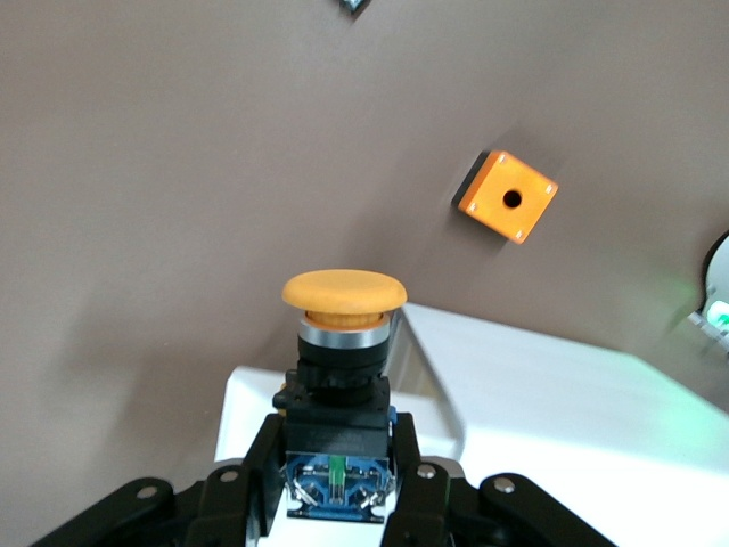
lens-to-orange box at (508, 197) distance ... 19 inches.
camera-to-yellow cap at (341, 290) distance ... 5 inches.
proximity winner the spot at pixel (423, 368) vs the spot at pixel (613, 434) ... The spot at pixel (613, 434).
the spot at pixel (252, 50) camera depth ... 18 inches.
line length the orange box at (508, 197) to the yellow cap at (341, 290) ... 15 inches.
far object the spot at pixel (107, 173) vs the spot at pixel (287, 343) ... The spot at pixel (287, 343).
